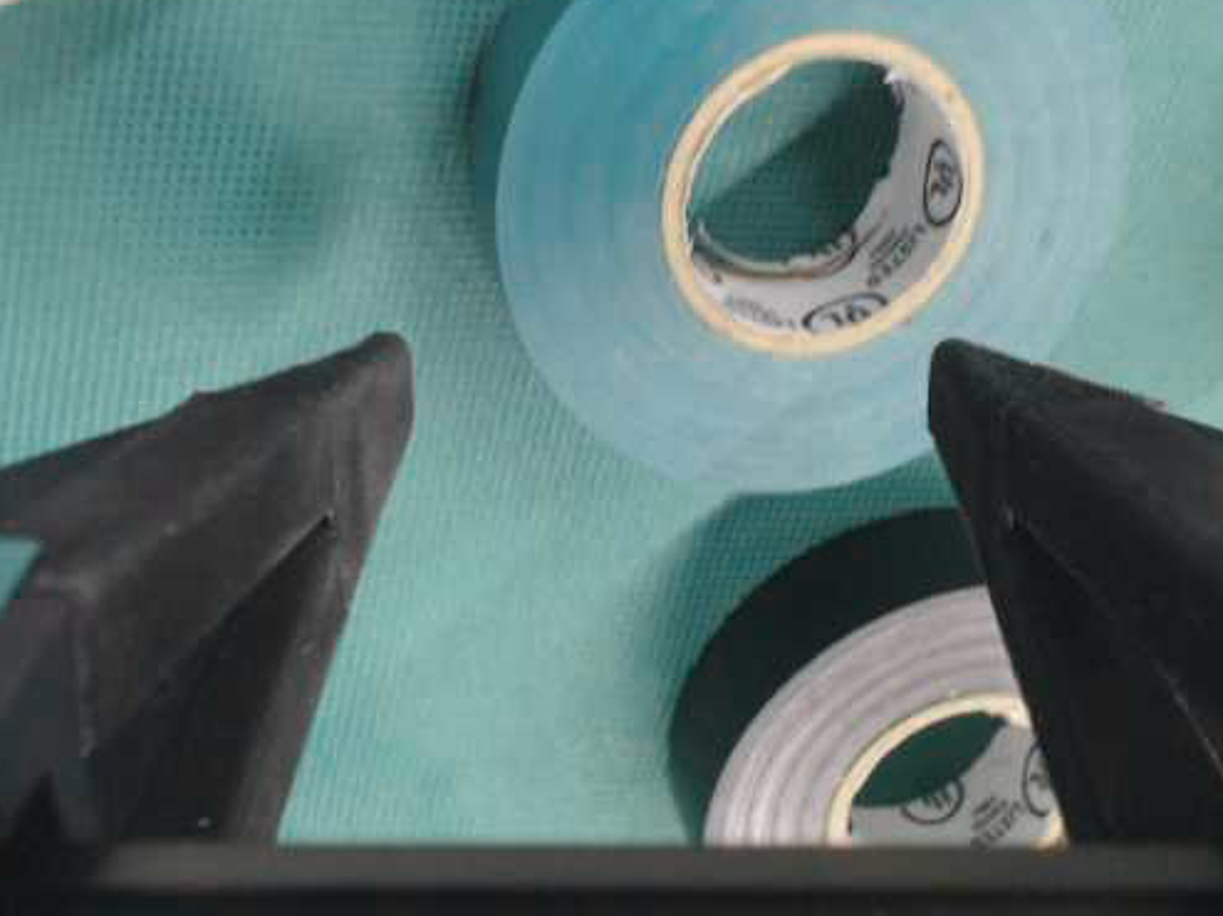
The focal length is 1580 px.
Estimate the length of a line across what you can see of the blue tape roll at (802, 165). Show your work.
Actual size ≈ 7.3 cm
Edges: (479, 165), (1125, 165)
Apparent size = 1125 - 479 = 646 px
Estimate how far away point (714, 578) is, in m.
0.208
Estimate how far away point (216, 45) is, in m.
0.163
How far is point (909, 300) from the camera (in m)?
0.178
